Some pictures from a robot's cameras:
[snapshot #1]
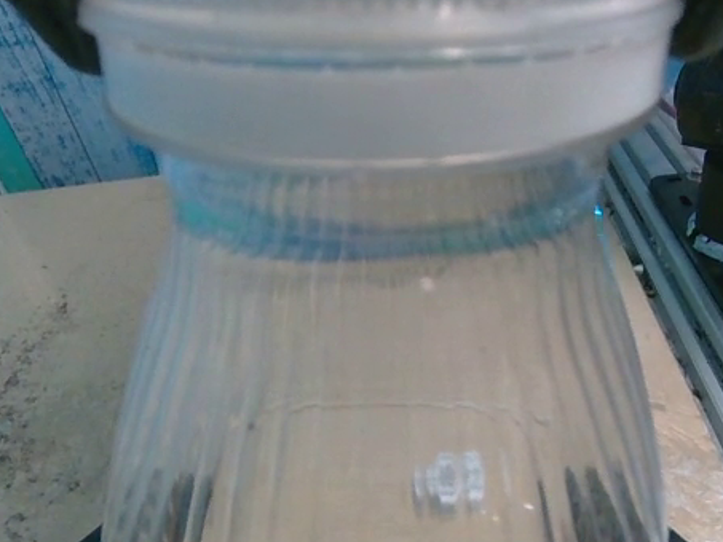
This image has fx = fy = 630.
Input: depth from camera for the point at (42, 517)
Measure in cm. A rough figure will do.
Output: 33
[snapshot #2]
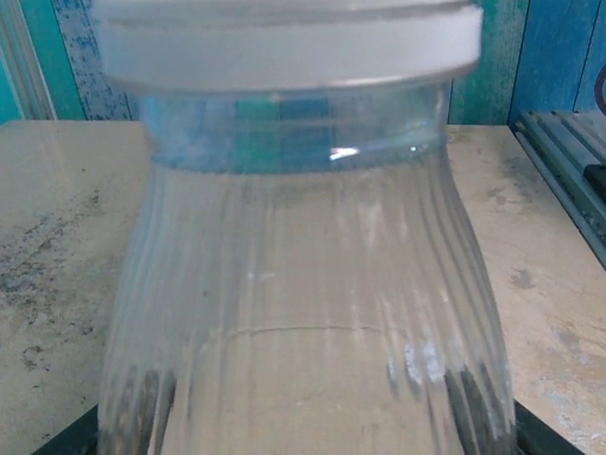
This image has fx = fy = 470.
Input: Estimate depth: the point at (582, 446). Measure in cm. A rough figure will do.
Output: 21
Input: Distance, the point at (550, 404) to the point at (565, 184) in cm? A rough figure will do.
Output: 29
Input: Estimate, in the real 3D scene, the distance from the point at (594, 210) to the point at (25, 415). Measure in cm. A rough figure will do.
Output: 44
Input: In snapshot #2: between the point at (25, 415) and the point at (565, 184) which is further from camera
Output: point at (565, 184)
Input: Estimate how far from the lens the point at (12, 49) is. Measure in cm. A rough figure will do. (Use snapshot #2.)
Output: 68
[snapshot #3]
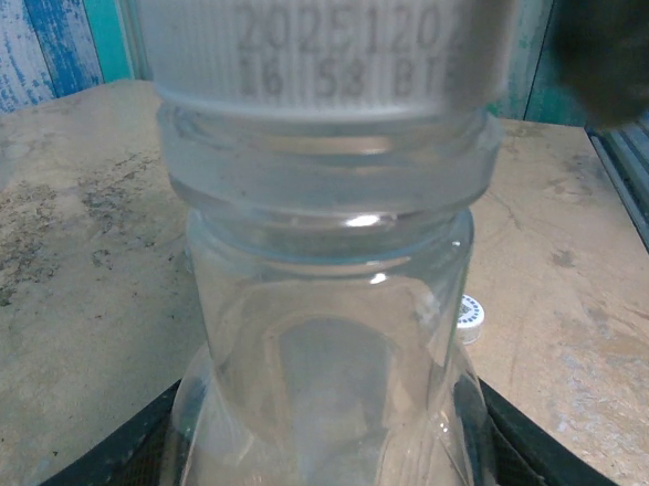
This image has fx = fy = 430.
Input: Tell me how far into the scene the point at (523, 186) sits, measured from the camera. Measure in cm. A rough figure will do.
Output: 39
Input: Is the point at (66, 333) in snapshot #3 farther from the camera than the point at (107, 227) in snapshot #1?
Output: No
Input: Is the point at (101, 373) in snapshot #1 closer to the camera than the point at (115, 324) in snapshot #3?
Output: No
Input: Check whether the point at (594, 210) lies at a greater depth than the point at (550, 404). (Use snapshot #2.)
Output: Yes
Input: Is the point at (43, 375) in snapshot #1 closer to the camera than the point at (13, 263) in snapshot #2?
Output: No
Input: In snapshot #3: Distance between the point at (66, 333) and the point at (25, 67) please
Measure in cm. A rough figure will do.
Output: 53
